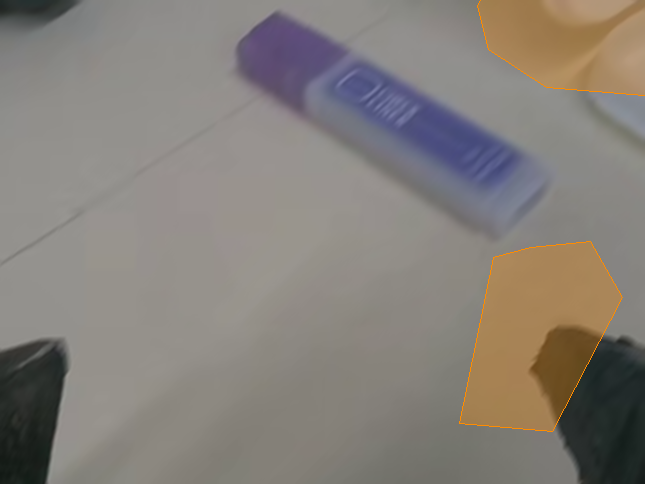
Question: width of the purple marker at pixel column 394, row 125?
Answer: 26 millimetres

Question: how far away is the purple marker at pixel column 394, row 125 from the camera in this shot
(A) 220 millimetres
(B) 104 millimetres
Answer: (A) 220 millimetres

